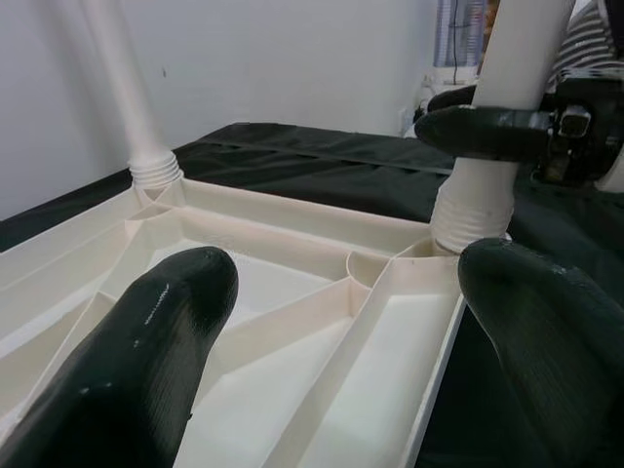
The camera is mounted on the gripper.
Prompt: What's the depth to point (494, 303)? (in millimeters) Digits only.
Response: 84

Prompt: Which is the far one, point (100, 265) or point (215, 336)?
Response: point (100, 265)

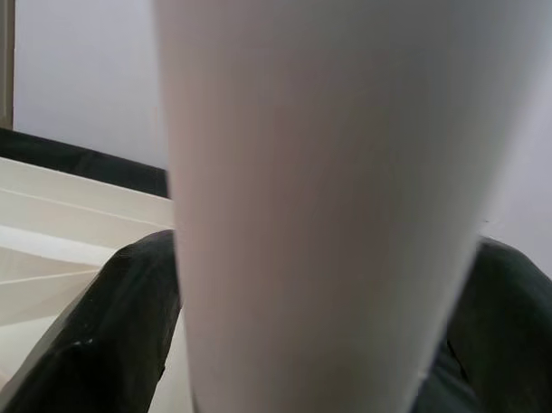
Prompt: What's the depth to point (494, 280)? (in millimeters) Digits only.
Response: 69

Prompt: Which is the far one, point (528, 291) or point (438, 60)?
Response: point (528, 291)

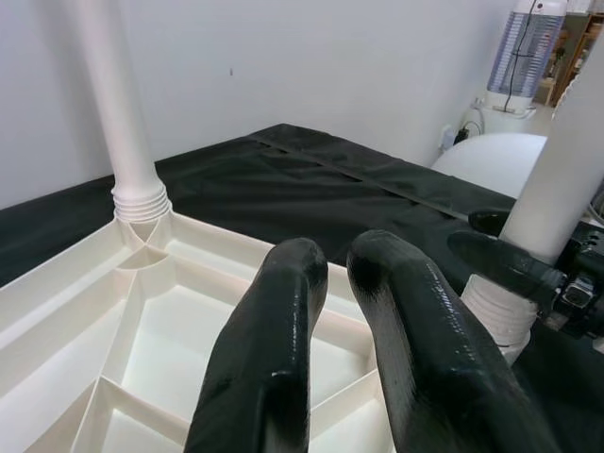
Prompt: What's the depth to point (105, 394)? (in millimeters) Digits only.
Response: 238

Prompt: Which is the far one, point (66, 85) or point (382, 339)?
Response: point (66, 85)

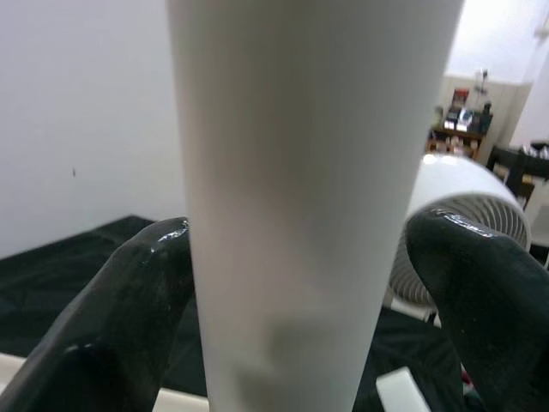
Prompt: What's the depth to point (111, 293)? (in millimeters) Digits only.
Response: 61

